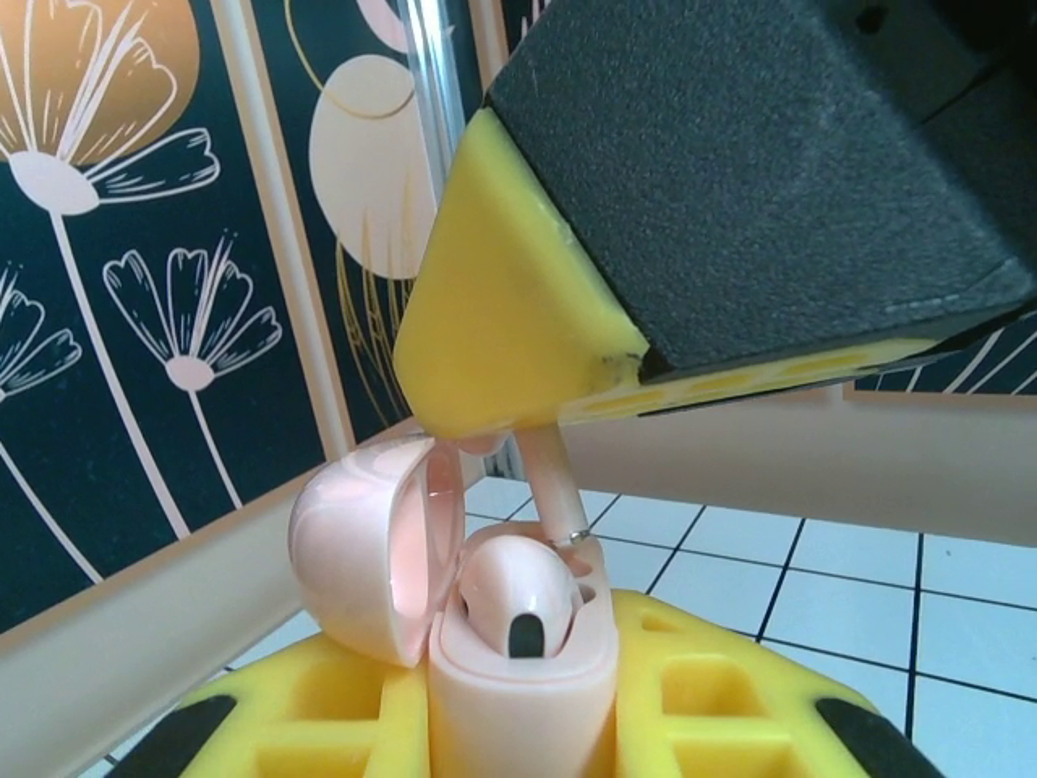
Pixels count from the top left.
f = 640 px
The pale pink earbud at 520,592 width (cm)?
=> 1.5 centimeters.
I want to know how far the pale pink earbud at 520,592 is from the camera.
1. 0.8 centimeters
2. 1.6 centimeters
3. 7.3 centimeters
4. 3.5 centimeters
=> 3
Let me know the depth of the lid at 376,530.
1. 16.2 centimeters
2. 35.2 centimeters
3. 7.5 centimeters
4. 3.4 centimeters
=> 3
